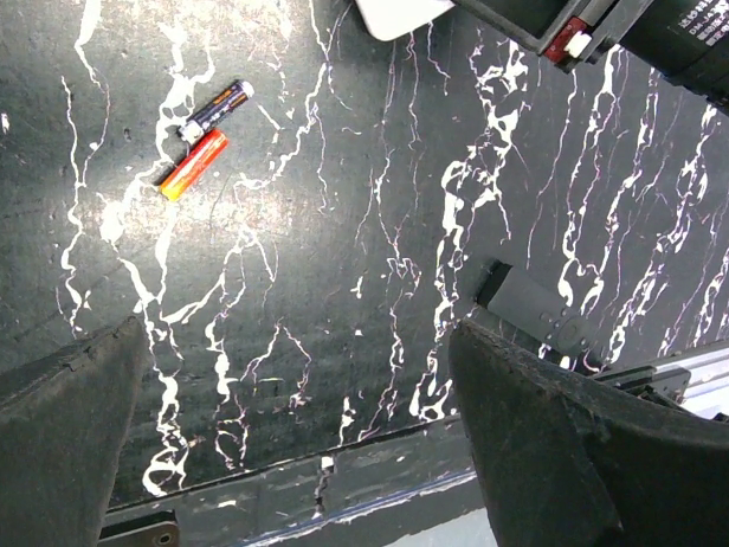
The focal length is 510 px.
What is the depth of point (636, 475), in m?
0.07
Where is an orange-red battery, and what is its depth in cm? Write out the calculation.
Pixel: (202, 155)
Edges: (165, 197), (221, 134)
Apparent size = sqrt((221 - 165)**2 + (197 - 134)**2) = 84 px
Actual size ~ 4.2 cm
Distance from the camera = focal length * actual size / apparent size = 510 * 4.2 / 84 = 25.5 cm
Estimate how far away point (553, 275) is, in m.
0.43
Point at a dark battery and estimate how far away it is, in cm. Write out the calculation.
Pixel: (202, 121)
Edges: (183, 138), (248, 83)
Apparent size = sqrt((248 - 183)**2 + (138 - 83)**2) = 85 px
Actual size ~ 4.3 cm
Distance from the camera = focal length * actual size / apparent size = 510 * 4.3 / 85 = 25.8 cm
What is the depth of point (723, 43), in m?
0.20
